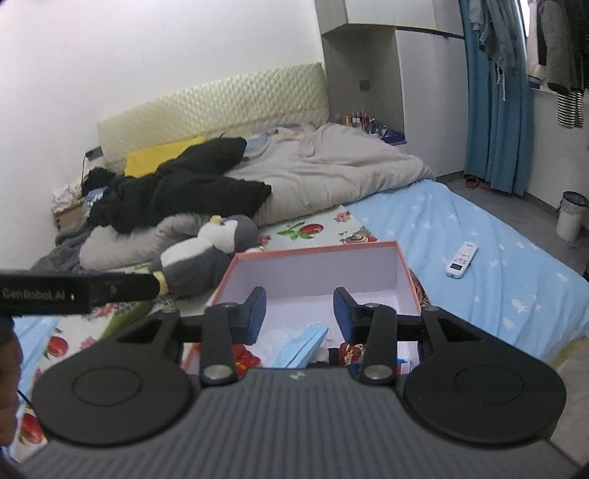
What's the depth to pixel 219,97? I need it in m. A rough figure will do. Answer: 1.8
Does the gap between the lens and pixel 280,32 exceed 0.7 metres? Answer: yes
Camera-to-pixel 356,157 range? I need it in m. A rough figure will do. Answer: 1.1
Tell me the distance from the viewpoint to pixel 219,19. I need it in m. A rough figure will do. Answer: 1.6
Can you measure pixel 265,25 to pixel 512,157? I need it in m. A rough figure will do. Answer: 2.2
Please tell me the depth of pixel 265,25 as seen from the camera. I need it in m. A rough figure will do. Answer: 1.7
